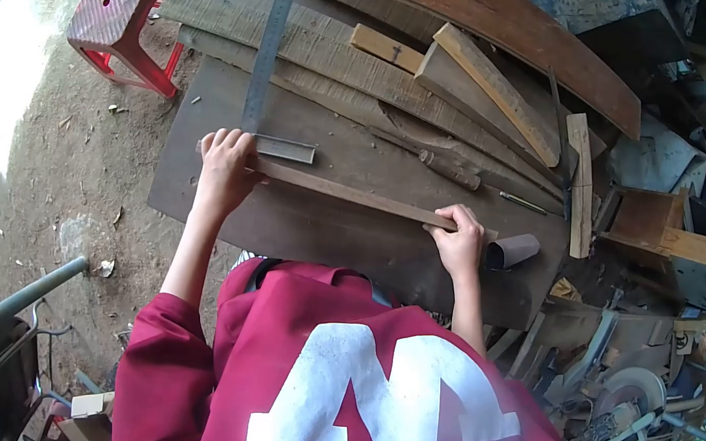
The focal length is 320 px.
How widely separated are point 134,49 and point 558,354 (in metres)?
1.822

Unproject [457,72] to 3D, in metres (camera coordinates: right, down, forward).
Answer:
(0.156, -0.221, 0.419)

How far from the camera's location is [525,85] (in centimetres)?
50.3

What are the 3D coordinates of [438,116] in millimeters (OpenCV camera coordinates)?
(136, -164, 468)

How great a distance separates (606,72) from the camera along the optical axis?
1.617 ft

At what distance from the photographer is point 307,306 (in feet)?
0.855

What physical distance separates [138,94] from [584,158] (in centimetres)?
155.1

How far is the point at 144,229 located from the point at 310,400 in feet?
4.369

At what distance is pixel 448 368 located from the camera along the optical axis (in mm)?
229

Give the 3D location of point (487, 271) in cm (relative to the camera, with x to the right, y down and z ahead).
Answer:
(26.2, 10.6, 57.7)

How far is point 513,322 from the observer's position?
617 mm

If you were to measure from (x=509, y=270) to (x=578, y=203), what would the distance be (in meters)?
0.209

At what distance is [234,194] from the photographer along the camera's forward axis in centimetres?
36.2

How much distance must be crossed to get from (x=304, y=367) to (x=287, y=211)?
330 millimetres

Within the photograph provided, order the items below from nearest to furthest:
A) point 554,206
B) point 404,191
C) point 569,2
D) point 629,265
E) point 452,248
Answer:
point 452,248 → point 404,191 → point 554,206 → point 569,2 → point 629,265

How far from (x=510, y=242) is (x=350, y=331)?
0.440 metres

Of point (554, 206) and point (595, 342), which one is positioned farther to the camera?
point (595, 342)

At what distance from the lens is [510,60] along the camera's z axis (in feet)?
1.649

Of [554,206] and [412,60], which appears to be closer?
[412,60]

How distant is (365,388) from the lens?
0.675 feet

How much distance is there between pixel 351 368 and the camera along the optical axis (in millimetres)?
210

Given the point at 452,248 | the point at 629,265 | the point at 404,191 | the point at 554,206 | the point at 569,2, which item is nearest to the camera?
the point at 452,248

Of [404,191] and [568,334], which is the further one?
[568,334]
